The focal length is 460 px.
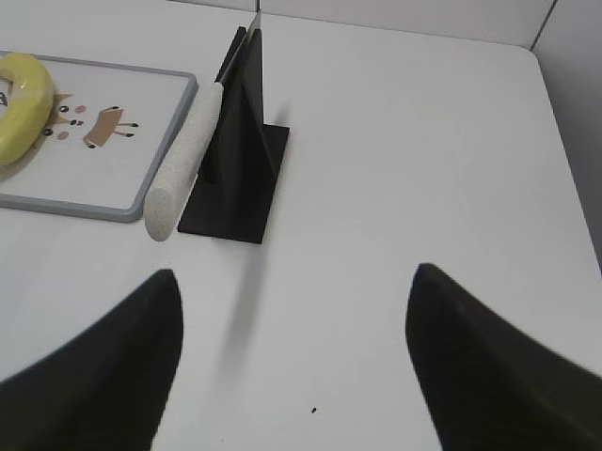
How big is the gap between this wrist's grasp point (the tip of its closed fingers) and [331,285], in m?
0.278

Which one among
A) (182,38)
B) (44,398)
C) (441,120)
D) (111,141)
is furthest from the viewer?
(182,38)

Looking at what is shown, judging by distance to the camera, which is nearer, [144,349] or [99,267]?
[144,349]

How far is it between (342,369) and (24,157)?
14.39 inches

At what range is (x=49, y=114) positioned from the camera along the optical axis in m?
0.491

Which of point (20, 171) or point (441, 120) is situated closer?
point (20, 171)

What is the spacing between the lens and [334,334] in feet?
1.208

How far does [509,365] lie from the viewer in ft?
0.246

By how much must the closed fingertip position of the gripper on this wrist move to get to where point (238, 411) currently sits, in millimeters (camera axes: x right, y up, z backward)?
(-45, -119, -208)

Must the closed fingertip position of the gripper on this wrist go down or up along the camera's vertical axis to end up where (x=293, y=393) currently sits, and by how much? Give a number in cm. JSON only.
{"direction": "down", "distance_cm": 11.0}

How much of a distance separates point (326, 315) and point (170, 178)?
0.182 m

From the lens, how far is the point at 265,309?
0.378 m

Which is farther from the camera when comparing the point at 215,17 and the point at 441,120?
the point at 215,17

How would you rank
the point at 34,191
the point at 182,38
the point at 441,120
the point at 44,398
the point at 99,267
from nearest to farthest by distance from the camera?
the point at 44,398
the point at 99,267
the point at 34,191
the point at 441,120
the point at 182,38

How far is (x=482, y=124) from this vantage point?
537 mm

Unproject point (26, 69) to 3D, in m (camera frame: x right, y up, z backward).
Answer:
(-0.296, 0.149, -0.498)

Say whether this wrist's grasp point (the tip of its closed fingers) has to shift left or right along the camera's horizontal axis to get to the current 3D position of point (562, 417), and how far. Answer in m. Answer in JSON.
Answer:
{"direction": "right", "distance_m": 0.035}

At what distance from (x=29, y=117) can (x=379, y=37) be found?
1.451 feet

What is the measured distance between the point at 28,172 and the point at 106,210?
97 mm

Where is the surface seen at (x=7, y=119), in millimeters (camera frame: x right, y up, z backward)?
(-281, 84, -443)

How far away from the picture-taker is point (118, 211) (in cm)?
42.1

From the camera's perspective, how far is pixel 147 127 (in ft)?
1.623

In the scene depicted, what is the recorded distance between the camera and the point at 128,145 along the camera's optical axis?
47.6 centimetres

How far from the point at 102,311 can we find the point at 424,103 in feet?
1.359

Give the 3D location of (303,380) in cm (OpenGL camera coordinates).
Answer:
(0.0, -12.8, -34.5)

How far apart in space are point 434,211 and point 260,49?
8.95 inches

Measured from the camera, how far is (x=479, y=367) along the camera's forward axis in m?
0.081
